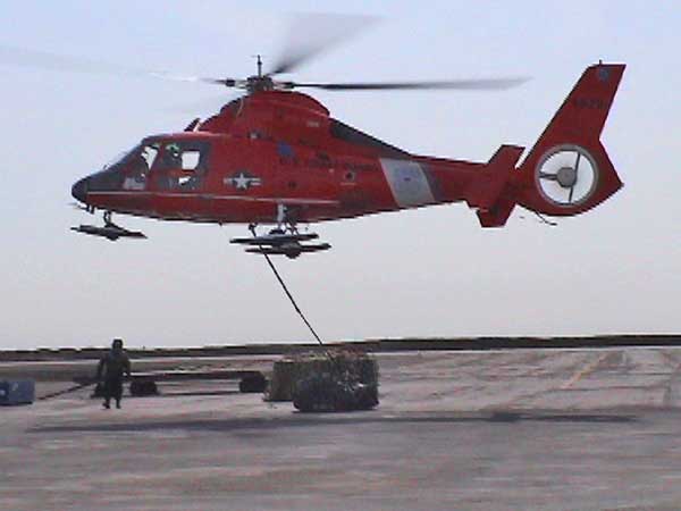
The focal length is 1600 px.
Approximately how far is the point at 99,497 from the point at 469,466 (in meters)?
5.64

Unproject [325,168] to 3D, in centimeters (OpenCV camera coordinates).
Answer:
(-38, -214, 3950)

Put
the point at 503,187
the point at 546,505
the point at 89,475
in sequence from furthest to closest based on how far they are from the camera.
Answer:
the point at 503,187, the point at 89,475, the point at 546,505

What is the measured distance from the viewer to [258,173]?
39562 millimetres

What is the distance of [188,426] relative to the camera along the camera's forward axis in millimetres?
31656

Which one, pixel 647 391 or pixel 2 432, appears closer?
pixel 2 432

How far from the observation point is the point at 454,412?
34.9m

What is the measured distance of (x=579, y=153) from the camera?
40062mm

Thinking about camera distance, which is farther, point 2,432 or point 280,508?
point 2,432

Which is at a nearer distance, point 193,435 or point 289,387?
point 193,435

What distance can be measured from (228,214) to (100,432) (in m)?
10.5

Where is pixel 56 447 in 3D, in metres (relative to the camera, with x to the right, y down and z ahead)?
(-4.74, 3.21, 26.72)

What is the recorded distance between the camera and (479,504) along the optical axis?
17.5 metres

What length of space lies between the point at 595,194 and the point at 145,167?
441 inches

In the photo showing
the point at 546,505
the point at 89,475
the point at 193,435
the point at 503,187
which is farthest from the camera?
the point at 503,187

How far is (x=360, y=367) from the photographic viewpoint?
37125 millimetres

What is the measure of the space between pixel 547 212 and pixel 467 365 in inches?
1314

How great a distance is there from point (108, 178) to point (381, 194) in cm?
696

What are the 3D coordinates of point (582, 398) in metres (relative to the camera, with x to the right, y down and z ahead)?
(6.06, 3.56, 40.09)

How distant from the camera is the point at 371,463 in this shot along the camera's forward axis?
22562mm

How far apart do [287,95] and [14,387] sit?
11.3 metres

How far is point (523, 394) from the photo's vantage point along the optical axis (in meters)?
42.7

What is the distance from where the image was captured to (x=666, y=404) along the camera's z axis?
118ft
